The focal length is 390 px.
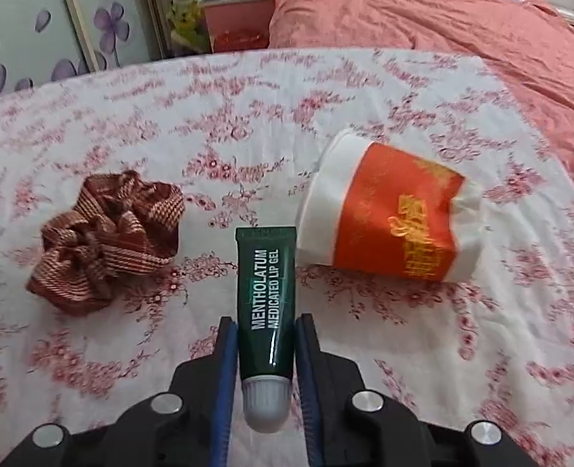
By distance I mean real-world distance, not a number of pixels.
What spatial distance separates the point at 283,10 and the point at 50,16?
1004mm

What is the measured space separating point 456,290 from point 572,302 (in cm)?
7.1

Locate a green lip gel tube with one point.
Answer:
(267, 298)

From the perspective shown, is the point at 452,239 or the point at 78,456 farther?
the point at 452,239

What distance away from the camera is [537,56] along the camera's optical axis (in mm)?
1051

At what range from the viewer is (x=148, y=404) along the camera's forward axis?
7.6 cm

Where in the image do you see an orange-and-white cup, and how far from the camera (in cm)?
[389, 218], 16.4 cm

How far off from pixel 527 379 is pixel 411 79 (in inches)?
11.18

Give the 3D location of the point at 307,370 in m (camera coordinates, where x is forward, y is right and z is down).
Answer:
(0.096, 0.005, 0.035)

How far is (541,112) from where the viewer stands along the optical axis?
0.780m

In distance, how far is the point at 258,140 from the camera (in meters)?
0.277

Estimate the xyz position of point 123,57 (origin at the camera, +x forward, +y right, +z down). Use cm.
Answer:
(183.4, -87.8, -96.0)

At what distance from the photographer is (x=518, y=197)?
0.220 m

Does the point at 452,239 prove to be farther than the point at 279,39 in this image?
No

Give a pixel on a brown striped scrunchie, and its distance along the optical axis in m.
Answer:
(108, 244), 0.170 m

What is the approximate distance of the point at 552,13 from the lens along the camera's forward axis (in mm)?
1468

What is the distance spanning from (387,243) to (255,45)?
1.903 m

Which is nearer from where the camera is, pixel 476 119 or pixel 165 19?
pixel 476 119

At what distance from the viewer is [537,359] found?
0.147m

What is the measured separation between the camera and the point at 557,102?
2.714ft
